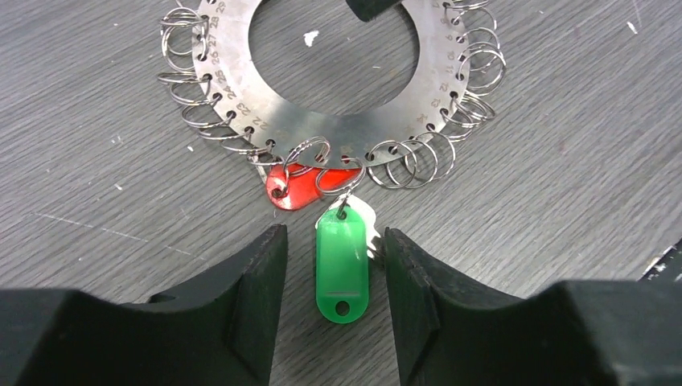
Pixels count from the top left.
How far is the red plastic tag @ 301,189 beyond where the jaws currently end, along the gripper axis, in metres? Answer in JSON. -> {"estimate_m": 0.019}
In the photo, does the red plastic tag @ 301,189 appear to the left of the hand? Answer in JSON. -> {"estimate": true}
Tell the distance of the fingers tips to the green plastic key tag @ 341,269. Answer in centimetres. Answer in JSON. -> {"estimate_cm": 1.4}
